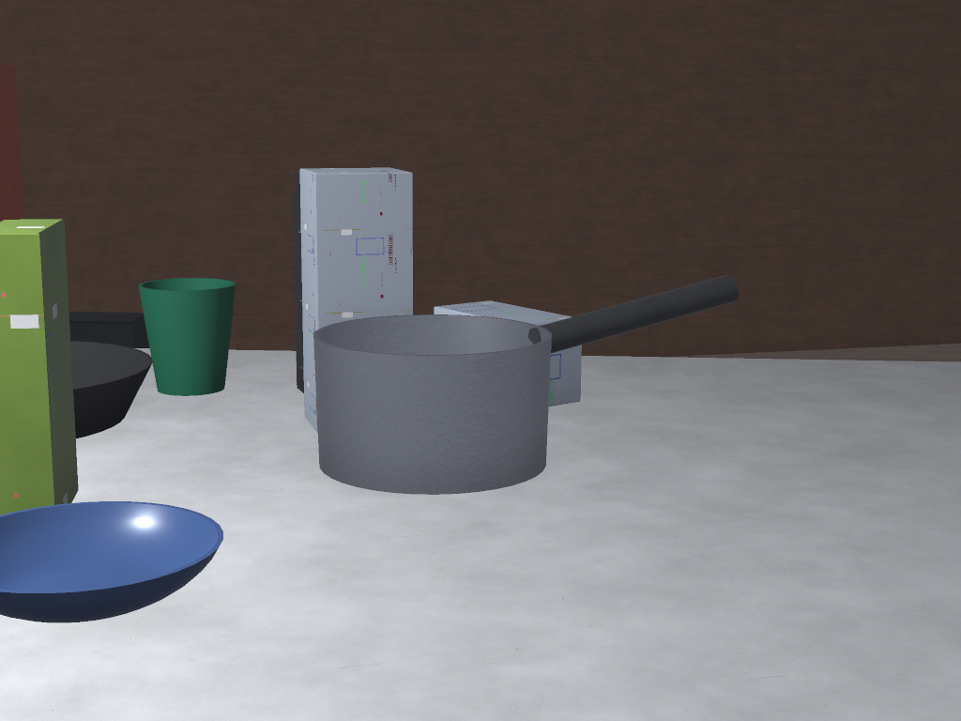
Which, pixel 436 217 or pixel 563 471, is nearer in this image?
pixel 563 471

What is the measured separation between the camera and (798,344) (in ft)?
16.389

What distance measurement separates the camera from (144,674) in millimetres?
623

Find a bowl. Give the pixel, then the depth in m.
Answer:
(99, 558), 0.760 m

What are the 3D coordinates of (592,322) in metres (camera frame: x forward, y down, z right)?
(1.008, -0.028, 0.083)

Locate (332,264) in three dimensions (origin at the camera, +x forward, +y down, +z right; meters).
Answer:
(1.031, -0.073, -0.113)

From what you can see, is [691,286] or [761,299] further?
[761,299]

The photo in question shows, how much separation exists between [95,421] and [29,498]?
24.3cm

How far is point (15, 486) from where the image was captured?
0.811m

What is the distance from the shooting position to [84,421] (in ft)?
3.419

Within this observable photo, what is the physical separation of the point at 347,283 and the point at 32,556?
36.4cm

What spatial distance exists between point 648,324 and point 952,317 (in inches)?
174.75

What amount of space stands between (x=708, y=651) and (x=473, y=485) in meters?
0.287

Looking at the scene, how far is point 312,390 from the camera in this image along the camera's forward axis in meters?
1.075

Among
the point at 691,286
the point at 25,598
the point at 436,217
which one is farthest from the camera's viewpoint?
the point at 436,217

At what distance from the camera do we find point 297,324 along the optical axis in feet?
3.971

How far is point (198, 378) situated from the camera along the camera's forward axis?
3.920ft

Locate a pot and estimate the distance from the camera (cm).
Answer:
(460,396), 89.4 cm

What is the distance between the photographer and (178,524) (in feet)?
2.509
